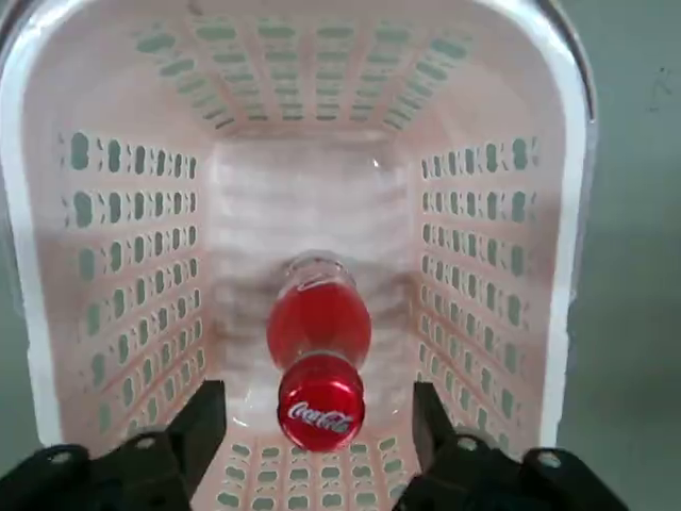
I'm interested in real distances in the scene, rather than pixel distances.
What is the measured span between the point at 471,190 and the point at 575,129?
0.073 metres

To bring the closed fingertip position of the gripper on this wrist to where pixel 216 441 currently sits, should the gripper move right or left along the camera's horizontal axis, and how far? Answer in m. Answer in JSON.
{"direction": "left", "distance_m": 0.033}

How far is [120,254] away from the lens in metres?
0.193

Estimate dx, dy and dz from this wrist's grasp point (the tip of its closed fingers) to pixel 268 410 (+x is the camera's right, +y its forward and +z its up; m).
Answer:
(-0.050, 0.168, -0.066)

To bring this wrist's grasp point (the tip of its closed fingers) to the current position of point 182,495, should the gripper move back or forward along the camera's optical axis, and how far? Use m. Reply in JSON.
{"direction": "back", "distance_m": 0.076}

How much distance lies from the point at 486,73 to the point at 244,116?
152mm

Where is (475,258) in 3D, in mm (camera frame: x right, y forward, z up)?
(69, 213, 2)

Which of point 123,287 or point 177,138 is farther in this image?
point 177,138

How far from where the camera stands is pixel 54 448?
0.097m

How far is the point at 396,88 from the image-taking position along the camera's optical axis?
8.18 inches

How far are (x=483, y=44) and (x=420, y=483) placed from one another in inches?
5.52

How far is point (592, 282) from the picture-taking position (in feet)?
1.090

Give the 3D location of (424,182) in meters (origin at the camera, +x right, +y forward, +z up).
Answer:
(0.054, 0.275, 0.053)

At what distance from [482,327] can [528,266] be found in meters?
0.052

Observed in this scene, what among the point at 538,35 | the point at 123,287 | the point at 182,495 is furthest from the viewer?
the point at 123,287

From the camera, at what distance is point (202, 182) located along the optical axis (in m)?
0.286

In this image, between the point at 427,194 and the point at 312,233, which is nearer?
the point at 427,194

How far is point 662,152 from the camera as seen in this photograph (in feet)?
1.043

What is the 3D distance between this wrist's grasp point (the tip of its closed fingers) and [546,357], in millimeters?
88

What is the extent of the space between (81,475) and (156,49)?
140 millimetres

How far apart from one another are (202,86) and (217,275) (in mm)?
145

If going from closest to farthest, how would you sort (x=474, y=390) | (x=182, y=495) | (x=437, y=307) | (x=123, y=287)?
1. (x=182, y=495)
2. (x=123, y=287)
3. (x=474, y=390)
4. (x=437, y=307)

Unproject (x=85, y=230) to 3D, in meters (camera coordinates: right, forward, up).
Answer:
(-0.102, 0.163, 0.012)

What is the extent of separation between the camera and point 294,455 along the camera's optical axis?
0.303 metres

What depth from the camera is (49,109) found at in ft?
0.438

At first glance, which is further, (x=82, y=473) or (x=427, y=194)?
(x=427, y=194)

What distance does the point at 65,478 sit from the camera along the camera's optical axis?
3.62 inches
